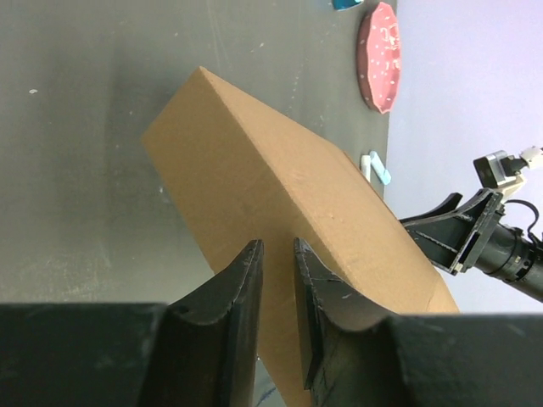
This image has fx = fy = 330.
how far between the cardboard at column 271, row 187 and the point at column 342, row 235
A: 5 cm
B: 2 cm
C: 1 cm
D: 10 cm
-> A
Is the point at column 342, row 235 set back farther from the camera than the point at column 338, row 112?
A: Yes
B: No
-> B
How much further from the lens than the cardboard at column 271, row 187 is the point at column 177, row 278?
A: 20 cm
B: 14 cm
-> B
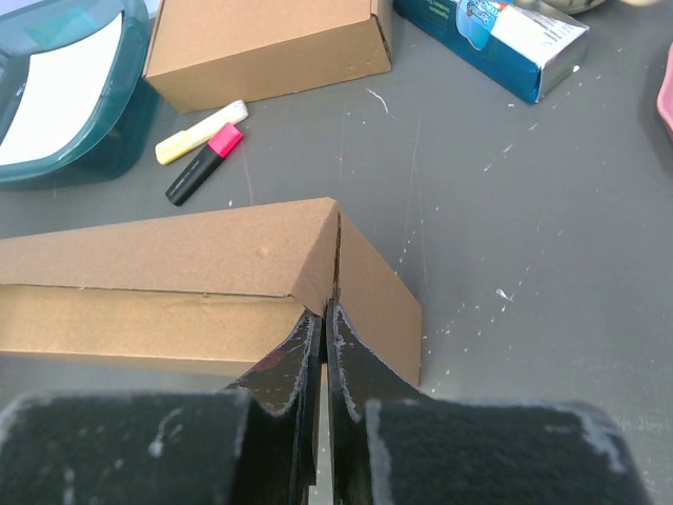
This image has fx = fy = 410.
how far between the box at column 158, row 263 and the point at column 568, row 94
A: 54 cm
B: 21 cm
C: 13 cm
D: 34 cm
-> D
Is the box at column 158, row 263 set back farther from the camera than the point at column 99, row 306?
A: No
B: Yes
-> A
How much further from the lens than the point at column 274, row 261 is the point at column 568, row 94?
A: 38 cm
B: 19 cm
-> B
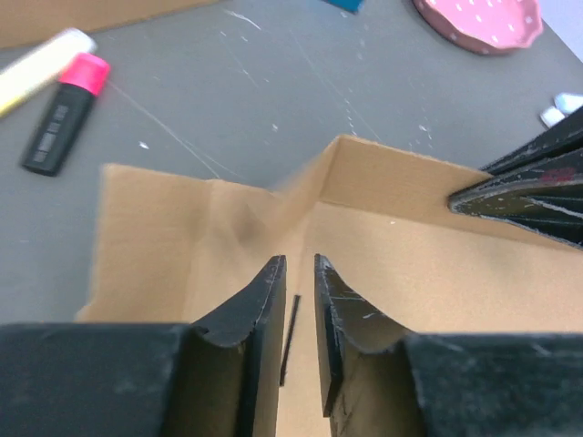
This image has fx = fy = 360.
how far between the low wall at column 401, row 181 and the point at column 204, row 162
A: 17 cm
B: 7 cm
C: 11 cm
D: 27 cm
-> A
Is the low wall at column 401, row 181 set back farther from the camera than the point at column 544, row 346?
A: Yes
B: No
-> A
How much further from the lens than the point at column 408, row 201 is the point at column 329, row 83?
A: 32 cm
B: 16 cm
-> B
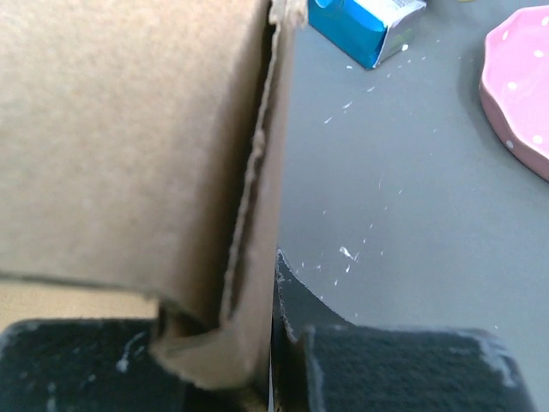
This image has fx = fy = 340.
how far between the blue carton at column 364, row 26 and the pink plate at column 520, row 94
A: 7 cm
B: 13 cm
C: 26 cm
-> B
